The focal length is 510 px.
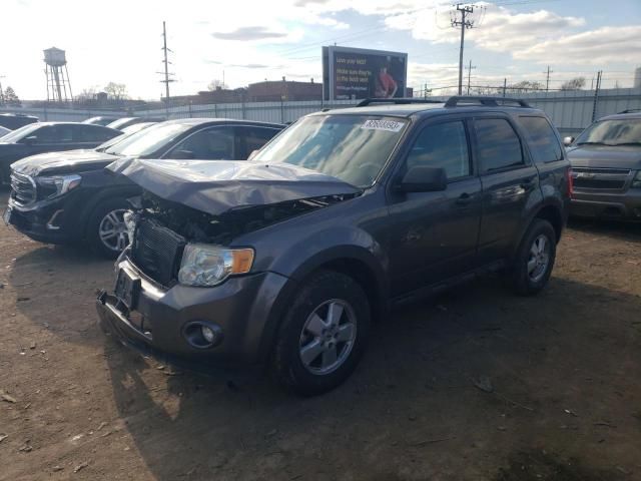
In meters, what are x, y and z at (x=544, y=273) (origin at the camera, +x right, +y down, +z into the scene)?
(2.39, 0.35, 5.41)

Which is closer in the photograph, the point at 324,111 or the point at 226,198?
the point at 226,198

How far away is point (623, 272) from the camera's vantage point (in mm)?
6145

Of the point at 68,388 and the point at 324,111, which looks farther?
the point at 324,111

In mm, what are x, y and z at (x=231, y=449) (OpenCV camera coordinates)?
(-502, 1183, 2867)

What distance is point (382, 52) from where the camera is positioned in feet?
92.3

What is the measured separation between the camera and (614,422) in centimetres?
314

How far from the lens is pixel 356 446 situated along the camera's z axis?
2.90m

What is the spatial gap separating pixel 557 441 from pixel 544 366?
0.98 m

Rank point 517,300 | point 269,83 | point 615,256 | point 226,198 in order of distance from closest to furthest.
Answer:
1. point 226,198
2. point 517,300
3. point 615,256
4. point 269,83

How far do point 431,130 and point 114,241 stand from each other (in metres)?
4.22

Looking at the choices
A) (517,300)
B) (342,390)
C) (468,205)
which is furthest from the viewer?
(517,300)

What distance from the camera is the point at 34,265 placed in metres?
6.22

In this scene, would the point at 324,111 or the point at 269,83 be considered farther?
the point at 269,83

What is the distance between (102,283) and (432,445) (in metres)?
4.00

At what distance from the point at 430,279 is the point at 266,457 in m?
1.98

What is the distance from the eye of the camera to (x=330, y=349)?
335cm

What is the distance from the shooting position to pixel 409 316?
482 cm

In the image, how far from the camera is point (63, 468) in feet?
8.92

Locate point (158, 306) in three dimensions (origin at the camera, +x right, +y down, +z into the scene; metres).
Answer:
(-0.97, 0.39, 3.02)

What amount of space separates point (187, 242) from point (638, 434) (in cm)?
296

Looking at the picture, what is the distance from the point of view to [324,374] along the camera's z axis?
3342 millimetres

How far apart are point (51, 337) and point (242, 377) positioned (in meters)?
2.20
